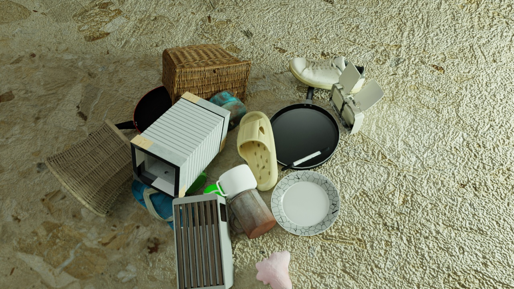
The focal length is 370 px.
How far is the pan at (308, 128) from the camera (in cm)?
114.0
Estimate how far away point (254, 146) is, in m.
1.034
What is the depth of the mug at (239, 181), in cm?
101.7
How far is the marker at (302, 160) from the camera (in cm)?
105.2
